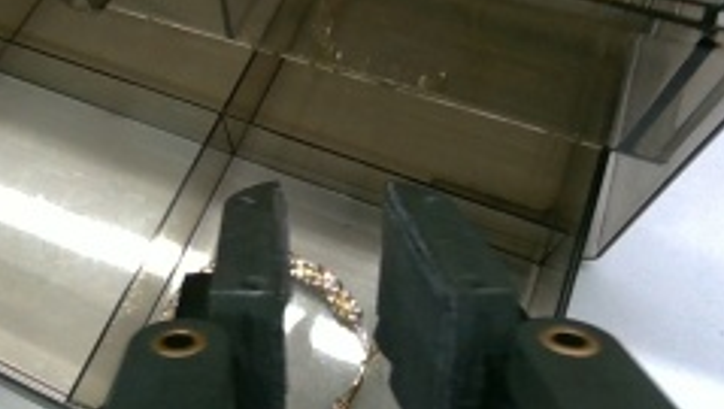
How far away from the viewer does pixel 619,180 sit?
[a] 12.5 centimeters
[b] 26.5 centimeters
a

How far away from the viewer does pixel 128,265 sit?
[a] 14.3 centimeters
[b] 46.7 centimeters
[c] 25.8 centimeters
a

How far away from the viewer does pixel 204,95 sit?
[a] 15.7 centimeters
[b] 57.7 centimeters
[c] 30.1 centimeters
a

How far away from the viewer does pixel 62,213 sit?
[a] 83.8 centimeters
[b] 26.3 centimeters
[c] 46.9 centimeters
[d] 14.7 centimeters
d

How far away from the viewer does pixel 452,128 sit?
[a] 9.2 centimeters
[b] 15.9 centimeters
b

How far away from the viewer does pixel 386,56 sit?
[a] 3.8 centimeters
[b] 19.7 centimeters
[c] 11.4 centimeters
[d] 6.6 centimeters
c

